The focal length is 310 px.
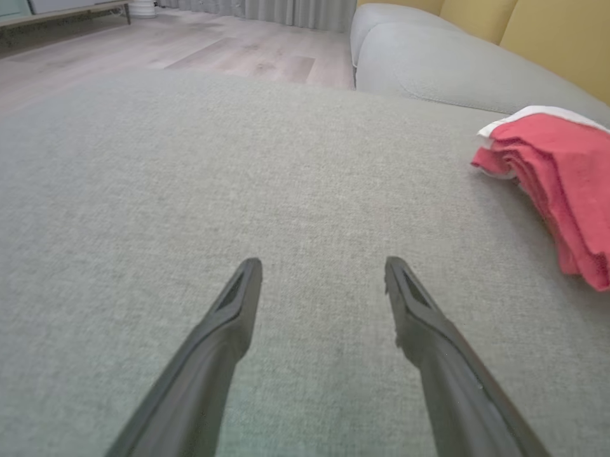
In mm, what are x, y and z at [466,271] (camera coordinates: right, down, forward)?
(91, 24, 169)

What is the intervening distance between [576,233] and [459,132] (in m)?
0.18

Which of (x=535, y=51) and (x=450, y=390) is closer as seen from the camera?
(x=450, y=390)

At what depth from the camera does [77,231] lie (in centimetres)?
17.1

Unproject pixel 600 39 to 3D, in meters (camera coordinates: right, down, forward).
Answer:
(0.817, -0.530, 0.799)

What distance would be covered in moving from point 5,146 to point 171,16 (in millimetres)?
3367

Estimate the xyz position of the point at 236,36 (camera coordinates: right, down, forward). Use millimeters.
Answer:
(-523, -1481, 2463)

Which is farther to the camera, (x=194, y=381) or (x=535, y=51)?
(x=535, y=51)

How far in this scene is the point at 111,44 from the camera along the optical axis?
1918 mm

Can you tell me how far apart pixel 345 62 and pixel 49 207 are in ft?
7.71

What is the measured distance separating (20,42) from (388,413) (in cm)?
262.2

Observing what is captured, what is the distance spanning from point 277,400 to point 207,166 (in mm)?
160

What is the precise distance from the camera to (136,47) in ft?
6.25

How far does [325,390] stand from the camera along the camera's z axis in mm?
125

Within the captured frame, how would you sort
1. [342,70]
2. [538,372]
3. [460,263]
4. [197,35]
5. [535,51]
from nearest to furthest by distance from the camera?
1. [538,372]
2. [460,263]
3. [535,51]
4. [342,70]
5. [197,35]

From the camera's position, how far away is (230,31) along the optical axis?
8.505 ft

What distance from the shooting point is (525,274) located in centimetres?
17.0

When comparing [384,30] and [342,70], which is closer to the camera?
[384,30]

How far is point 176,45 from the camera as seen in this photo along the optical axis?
204.9cm

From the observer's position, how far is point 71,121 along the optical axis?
0.27 m

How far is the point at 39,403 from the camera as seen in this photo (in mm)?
114

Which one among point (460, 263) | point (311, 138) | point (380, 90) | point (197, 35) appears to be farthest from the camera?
point (197, 35)

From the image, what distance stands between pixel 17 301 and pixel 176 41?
2.47 meters
